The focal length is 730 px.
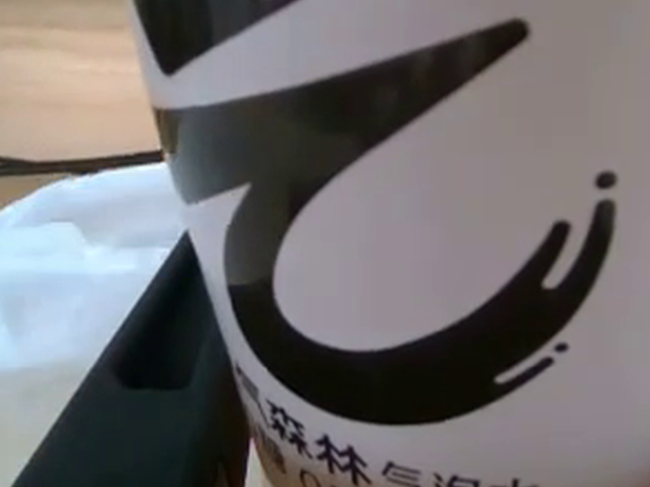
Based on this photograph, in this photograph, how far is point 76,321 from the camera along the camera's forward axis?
5.73 inches

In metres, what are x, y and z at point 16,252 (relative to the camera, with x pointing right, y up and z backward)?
(-0.057, -0.001, -0.143)

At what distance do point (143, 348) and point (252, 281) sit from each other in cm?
3.0

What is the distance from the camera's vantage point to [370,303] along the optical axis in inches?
2.44

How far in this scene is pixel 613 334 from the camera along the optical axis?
0.198ft

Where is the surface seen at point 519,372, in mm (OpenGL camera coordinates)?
(17, -11, -63)

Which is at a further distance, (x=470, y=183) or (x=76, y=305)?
(x=76, y=305)

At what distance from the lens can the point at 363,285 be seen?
0.201 ft

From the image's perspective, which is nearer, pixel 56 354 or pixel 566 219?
pixel 566 219

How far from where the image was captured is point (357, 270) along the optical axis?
60mm

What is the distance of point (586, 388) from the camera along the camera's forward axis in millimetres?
64

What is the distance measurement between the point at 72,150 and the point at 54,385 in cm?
29.5

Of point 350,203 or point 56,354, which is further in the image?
point 56,354

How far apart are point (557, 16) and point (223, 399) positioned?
0.059m

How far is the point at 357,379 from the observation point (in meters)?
0.067

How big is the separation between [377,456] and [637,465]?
0.026 m

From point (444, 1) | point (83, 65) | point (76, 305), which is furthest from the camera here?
point (83, 65)

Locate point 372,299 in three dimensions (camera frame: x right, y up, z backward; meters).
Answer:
(0.004, -0.005, -0.062)

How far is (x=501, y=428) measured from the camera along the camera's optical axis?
6.7 cm

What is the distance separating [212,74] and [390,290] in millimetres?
22

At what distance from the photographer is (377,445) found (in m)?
0.072

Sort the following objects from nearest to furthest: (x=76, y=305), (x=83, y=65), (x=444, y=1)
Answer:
(x=444, y=1) < (x=76, y=305) < (x=83, y=65)
